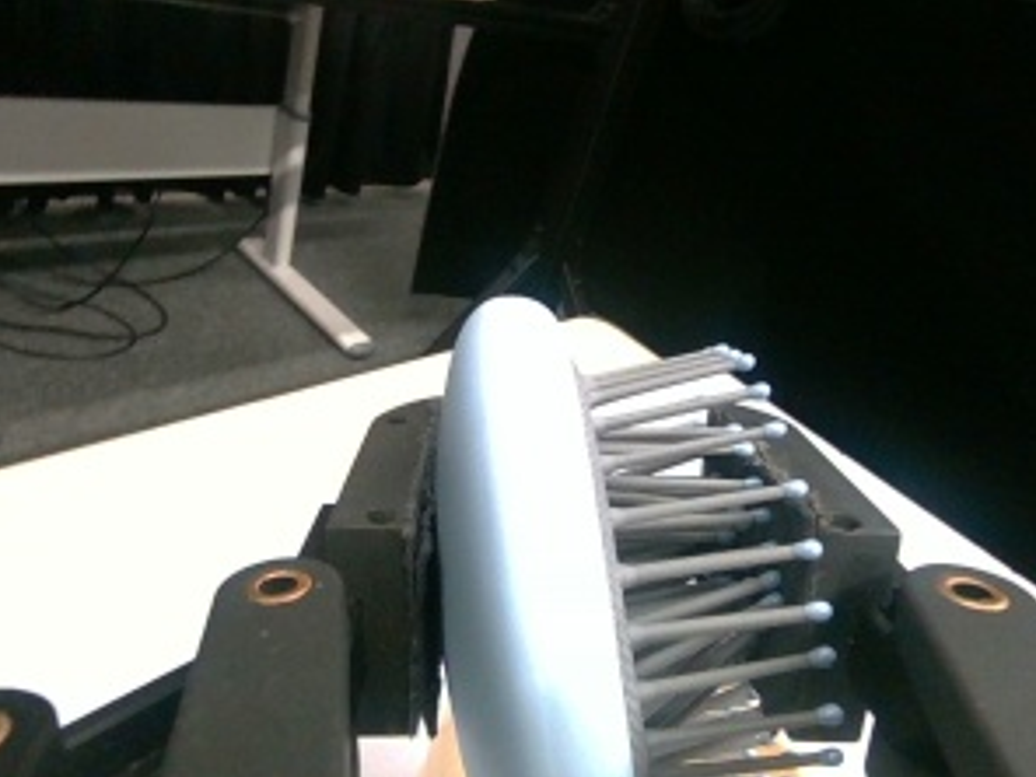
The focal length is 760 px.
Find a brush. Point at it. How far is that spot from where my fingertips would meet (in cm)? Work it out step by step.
Where the fingertips would meet: at (575, 466), depth ≈ 11.4 cm
Brush: at (656, 547), depth ≈ 8.9 cm
Ahead = object depth − fingertip depth = 8.9 − 11.4 = -2.5 cm
Right of the fingertips ≈ 0.7 cm
Down from the fingertips ≈ 0.8 cm
Total distance = √(ahead² + right² + down²) = √((-2.5)² + 0.7² + 0.8²) = 2.7 cm
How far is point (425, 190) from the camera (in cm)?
244.8
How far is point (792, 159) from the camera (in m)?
1.236
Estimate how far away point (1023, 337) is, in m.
1.074
